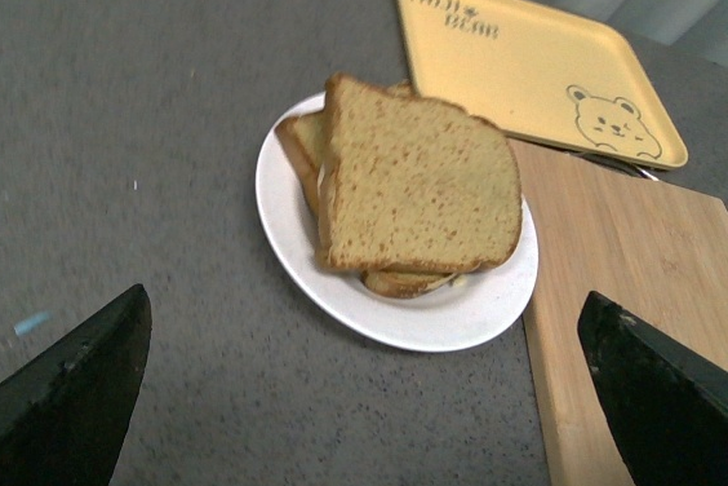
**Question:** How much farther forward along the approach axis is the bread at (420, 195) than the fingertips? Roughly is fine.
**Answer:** Approx. 0.19 meters.

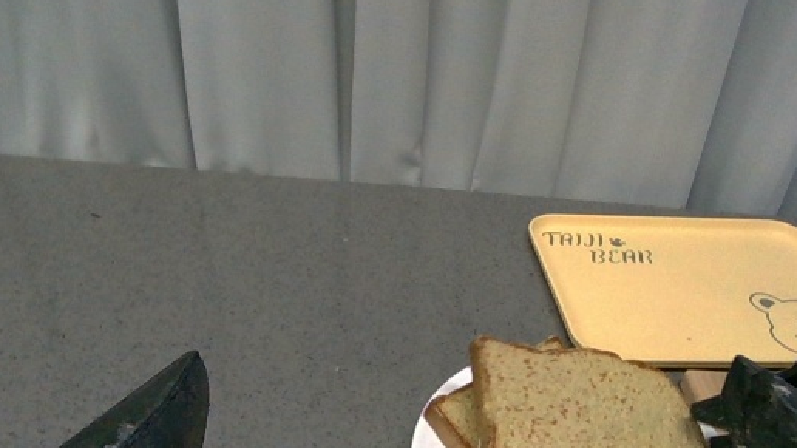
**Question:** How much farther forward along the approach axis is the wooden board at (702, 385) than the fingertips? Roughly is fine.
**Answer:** Approx. 0.27 meters.

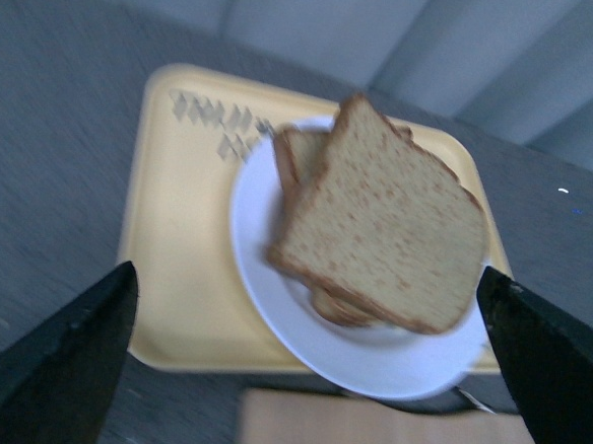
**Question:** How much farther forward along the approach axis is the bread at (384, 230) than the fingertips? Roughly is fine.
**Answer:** Approx. 0.12 meters.

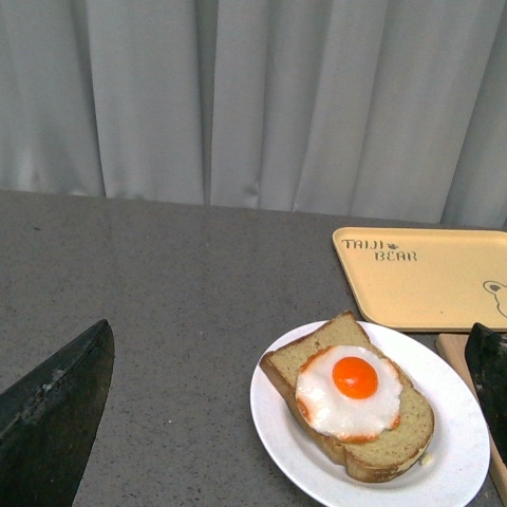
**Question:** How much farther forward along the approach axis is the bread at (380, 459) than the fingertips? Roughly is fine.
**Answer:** Approx. 0.12 meters.

